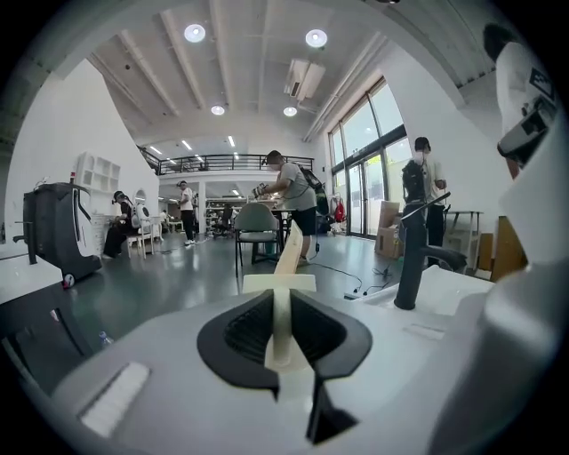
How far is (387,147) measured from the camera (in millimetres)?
2643

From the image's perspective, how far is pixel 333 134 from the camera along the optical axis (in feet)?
16.61

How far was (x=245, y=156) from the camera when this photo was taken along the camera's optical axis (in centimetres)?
588.8

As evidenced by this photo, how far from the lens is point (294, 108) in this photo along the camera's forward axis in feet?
14.16

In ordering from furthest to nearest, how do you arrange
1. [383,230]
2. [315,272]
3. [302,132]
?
[302,132], [383,230], [315,272]

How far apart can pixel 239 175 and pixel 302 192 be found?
4.64 metres

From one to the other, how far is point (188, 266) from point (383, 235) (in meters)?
3.14

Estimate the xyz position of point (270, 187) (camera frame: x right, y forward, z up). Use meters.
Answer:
(-0.134, 1.573, 0.438)

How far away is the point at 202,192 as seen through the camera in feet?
16.97

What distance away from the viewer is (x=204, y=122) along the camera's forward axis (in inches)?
198.28

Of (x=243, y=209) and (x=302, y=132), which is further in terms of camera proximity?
(x=302, y=132)

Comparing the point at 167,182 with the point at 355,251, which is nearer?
the point at 355,251

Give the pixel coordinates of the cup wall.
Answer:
[277, 283]

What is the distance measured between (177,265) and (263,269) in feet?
4.20

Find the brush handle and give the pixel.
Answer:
(291, 253)

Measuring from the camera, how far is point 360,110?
10.565ft

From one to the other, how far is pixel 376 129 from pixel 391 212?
2.58 meters

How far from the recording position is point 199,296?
952 millimetres

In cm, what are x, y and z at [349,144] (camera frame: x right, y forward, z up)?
(242.4, 406.9, 285.7)
